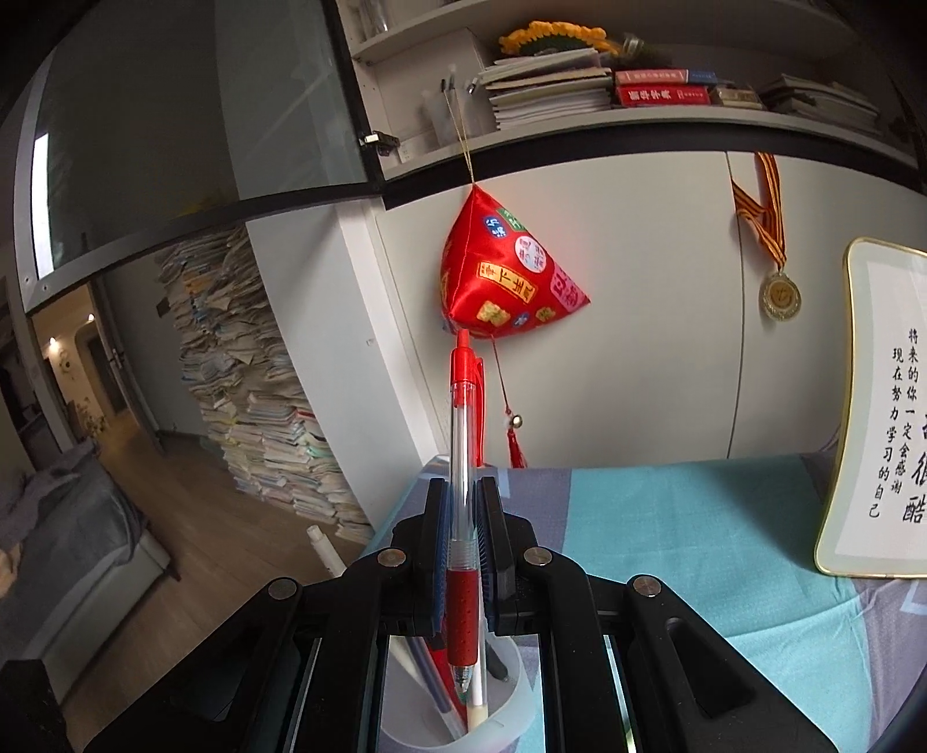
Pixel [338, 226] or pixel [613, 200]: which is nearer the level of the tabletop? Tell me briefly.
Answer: Pixel [613, 200] is lower.
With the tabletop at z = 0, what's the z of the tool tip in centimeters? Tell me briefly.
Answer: I'd estimate 15.3 centimeters.
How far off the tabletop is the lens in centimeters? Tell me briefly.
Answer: It's 24.0 centimeters up.
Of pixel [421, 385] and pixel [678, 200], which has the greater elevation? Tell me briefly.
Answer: It's pixel [678, 200].
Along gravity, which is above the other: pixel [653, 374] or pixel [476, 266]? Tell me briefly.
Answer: Pixel [476, 266] is higher.
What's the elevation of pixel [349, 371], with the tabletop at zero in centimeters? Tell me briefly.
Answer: It's 6.9 centimeters up.
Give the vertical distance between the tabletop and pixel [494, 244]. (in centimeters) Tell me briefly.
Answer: Its height is 22.0 centimeters.
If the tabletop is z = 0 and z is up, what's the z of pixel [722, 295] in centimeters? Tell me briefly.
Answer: It's 11.4 centimeters up.
